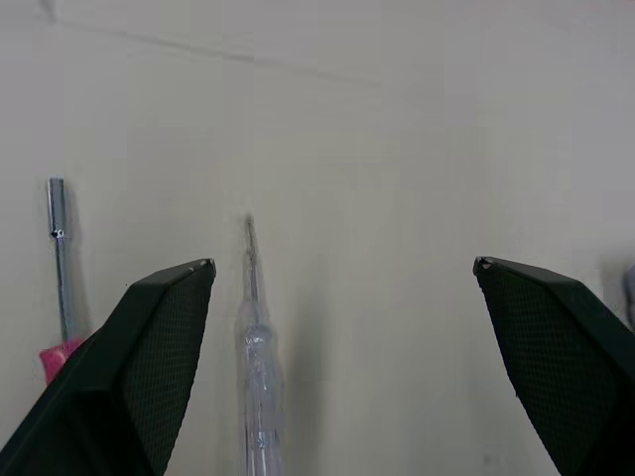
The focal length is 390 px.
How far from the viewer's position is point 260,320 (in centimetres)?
18.3

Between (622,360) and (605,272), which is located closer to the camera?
(622,360)

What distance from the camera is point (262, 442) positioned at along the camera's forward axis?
0.516ft

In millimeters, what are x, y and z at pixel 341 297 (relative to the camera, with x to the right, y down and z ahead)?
(12, 30, 193)

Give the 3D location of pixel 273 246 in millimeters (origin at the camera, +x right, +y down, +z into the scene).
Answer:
(-23, 5, 203)

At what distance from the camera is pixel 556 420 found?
69 millimetres

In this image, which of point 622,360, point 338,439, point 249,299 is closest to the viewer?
point 622,360

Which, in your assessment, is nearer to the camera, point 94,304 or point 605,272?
point 94,304

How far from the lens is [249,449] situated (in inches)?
6.12

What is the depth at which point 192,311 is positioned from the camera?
87mm

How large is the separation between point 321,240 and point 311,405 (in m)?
0.082

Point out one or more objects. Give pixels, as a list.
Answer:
- pink-handled screwdriver (61, 356)
- clear-handled screwdriver (256, 356)

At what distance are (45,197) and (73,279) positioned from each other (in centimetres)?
5.4

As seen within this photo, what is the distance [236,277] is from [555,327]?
0.148 meters

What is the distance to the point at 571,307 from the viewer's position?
0.219 ft

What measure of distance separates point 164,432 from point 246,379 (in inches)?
4.07

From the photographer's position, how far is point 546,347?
72 millimetres

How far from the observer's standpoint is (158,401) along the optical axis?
67mm
